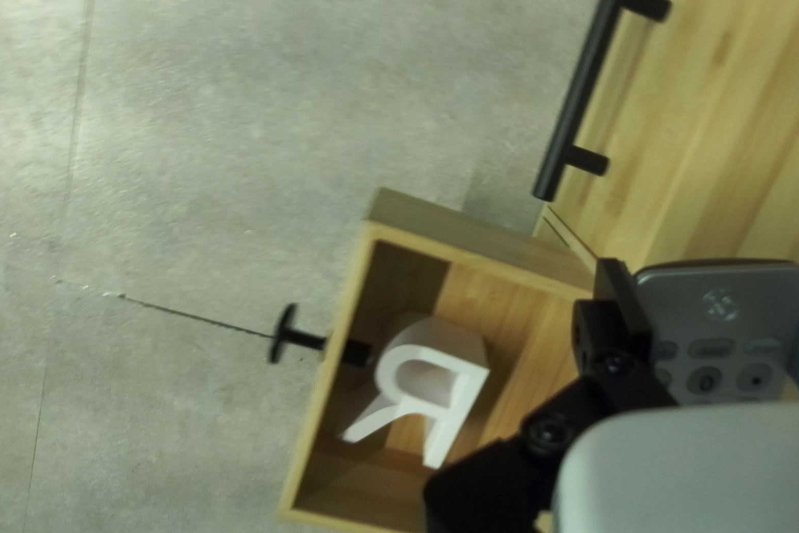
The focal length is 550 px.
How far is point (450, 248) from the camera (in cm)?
22.2
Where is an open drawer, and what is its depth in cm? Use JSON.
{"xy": [456, 231], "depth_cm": 24.7}
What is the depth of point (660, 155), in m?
0.237
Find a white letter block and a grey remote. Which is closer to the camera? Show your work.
White letter block: at (461, 399), depth ≈ 27.4 cm
Grey remote: at (707, 353), depth ≈ 15.5 cm
Depths: 15.5 < 27.4
Answer: grey remote
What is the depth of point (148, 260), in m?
0.365
